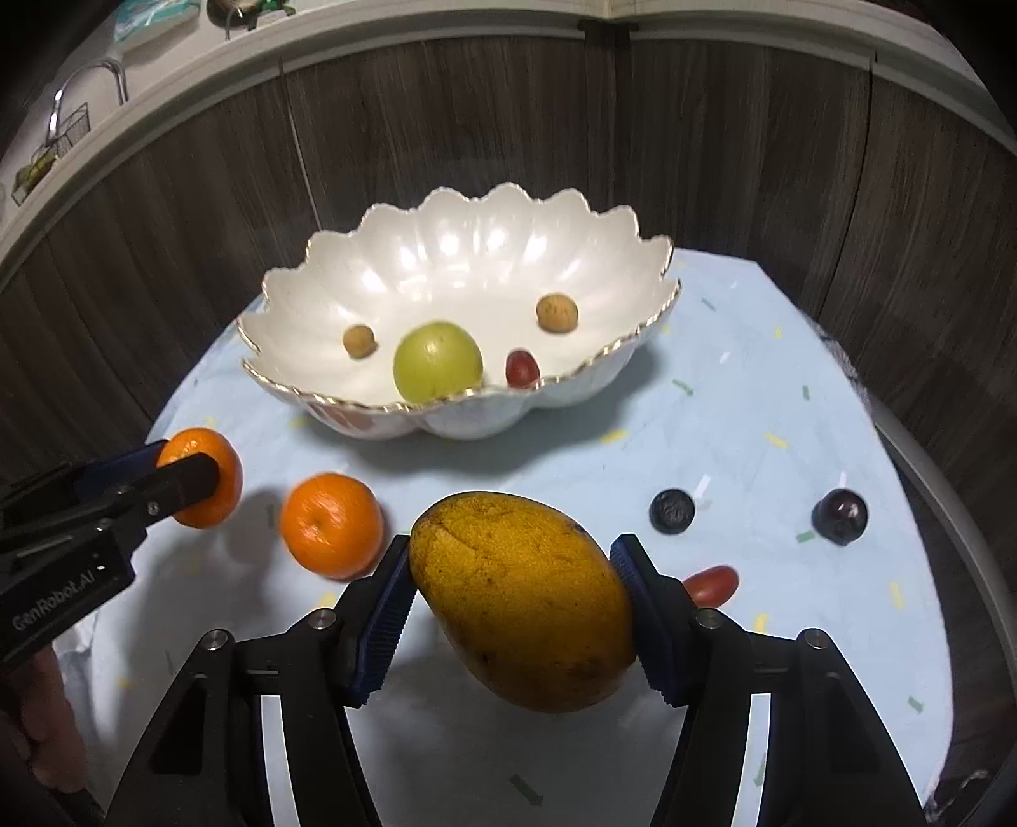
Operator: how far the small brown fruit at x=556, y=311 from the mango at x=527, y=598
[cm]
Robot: 19.8 centimetres
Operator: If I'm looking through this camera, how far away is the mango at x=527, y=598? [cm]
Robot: 8.3 centimetres
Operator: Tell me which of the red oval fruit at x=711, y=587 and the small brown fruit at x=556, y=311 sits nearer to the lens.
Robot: The red oval fruit
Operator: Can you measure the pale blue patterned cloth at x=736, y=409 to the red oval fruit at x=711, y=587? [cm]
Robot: 12.0 centimetres
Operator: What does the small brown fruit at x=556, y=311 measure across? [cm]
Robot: 2.7 centimetres
